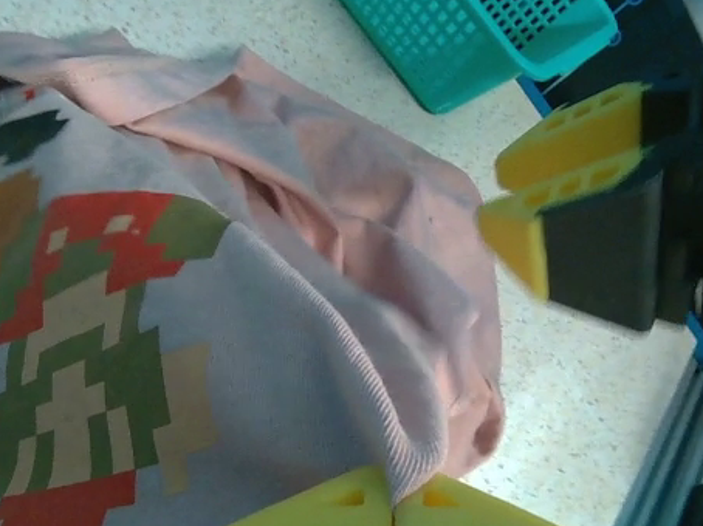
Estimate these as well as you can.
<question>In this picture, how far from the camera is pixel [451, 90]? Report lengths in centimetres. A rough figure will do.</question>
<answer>Around 49 centimetres</answer>
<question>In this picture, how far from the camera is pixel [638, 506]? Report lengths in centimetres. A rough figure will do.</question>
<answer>Around 45 centimetres</answer>
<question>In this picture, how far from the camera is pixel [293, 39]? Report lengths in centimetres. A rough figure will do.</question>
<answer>Around 46 centimetres</answer>
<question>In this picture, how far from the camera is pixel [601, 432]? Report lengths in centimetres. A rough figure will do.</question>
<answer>Around 46 centimetres</answer>
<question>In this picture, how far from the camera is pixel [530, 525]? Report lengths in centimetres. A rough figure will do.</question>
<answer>Around 7 centimetres</answer>
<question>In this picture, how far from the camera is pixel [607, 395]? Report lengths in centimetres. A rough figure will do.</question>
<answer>Around 48 centimetres</answer>
